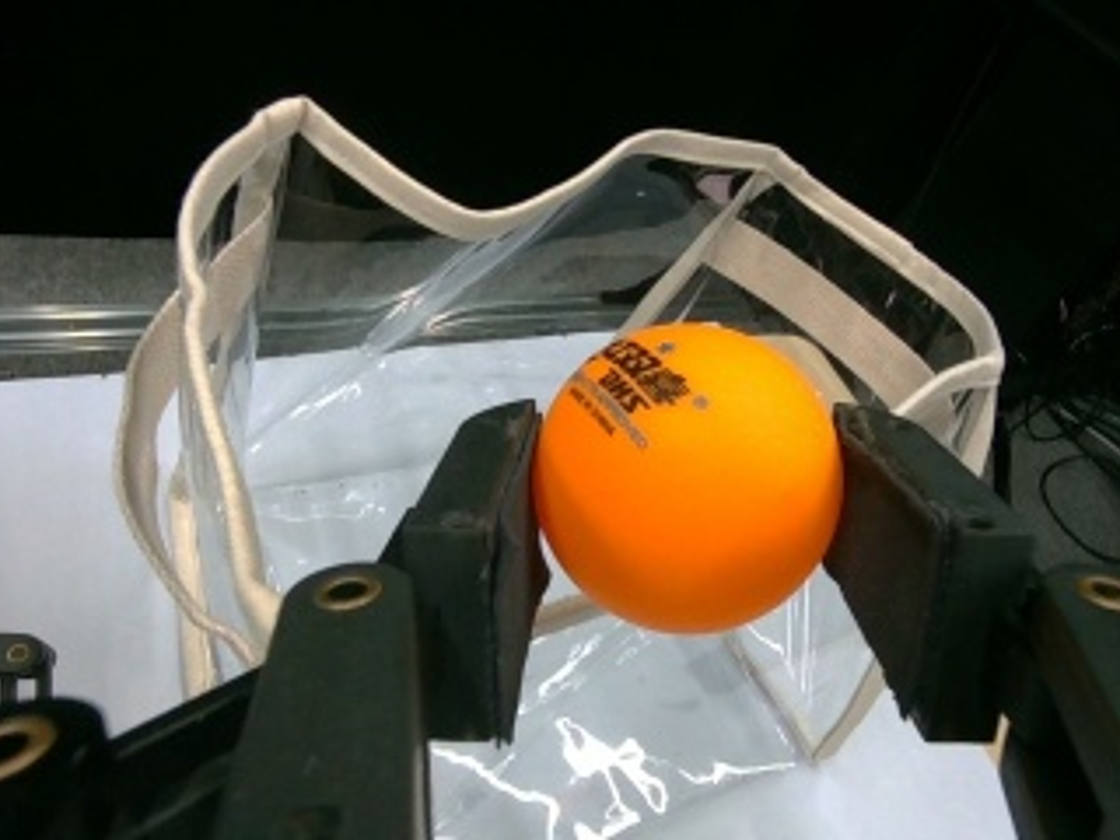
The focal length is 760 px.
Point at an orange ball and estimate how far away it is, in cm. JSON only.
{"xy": [687, 477], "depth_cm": 6.9}
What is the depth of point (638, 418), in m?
0.071
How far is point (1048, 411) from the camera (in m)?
1.701
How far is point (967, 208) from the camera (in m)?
1.317
